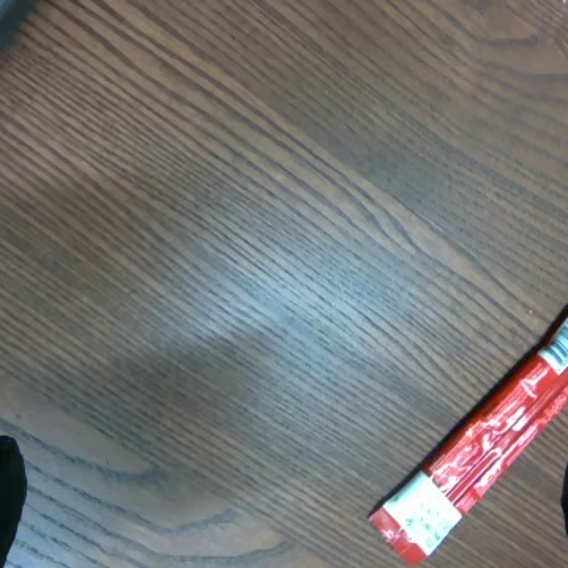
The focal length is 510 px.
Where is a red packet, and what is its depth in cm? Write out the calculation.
Location: (420, 513)
Edges: (477, 412), (519, 452)
Apparent size = sqrt((519 - 477)^2 + (452 - 412)^2) = 58 px
Actual size: about 2.8 cm
Depth = focal length * actual size / apparent size = 510 * 2.8 / 58 = 24.6 cm
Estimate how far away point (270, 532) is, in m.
0.229
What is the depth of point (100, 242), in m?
0.216
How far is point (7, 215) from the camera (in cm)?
20.8
